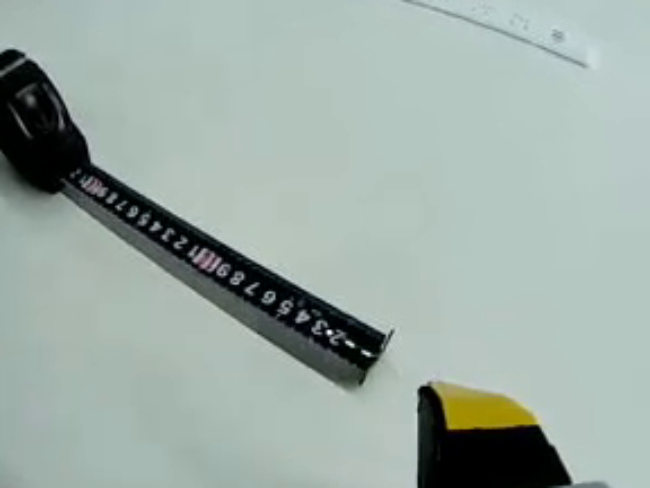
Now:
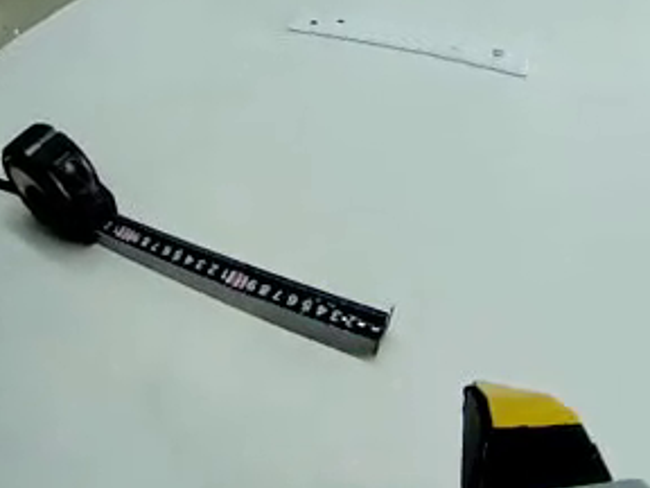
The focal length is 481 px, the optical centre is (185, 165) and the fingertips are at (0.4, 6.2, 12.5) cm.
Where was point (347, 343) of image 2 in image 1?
[330, 367]
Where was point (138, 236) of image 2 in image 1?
[105, 190]
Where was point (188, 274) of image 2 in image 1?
[152, 245]
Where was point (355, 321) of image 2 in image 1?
[343, 339]
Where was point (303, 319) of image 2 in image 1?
[279, 326]
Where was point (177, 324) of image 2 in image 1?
[139, 299]
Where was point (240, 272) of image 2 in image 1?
[212, 251]
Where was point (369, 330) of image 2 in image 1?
[358, 355]
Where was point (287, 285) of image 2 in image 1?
[266, 277]
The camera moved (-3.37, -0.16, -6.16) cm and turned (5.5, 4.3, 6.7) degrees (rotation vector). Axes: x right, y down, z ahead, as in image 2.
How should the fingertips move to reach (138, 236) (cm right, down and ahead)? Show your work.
Match in image 1: (105, 190)
Lens distortion: small
With the camera's turn undone = (105, 190) rotated by (-5.5, -4.3, -6.7) degrees = (73, 249)
Shift in x = 73 − 138 = -65 px
Pixels from centre = 73 − 185 = -112 px
Depth = (focal length × move right − pixels from centre × move ahead) / shift = (481 × (-3.37) − (-112) × (-6.16)) / (-65) = (-1620.97 − 689.92) / (-65) = -2310.89 / (-65) = 35.6 cm
Right of the camera = (x − centre x) × depth / focal length = (138 − 185) × 35.6 / 481 = -3.5 cm
Down from the camera = (y − centre y) × depth / focal length = (236 − 165) × 35.6 / 481 = 5.3 cm
Offset = (right, down, depth) − fingertips = (-3.5, 5.3, 35.6) − (0.4, 6.2, 12.5) = (-3.9, -0.9, 23.1) cm
Is that point where the fingertips would close? no
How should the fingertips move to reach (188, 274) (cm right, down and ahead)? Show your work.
Match in image 1: (152, 245)
Lens distortion: small
With the camera's turn undone = (152, 245) rotated by (-5.5, -4.3, -6.7) degrees = (127, 300)
Shift in x = 127 − 188 = -61 px
Pixels from centre = 127 − 185 = -58 px
Depth = (focal length × move right − pixels from centre × move ahead) / shift = (481 × (-3.37) − (-58) × (-6.16)) / (-61) = (-1620.97 − 357.28) / (-61) = -1978.25 / (-61) = 32.4 cm
Right of the camera = (x − centre x) × depth / focal length = (188 − 185) × 32.4 / 481 = 0.2 cm
Down from the camera = (y − centre y) × depth / focal length = (274 − 165) × 32.4 / 481 = 7.3 cm
Offset = (right, down, depth) − fingertips = (0.2, 7.3, 32.4) − (0.4, 6.2, 12.5) = (-0.2, 1.1, 19.9) cm
Is that point where the fingertips would close? no
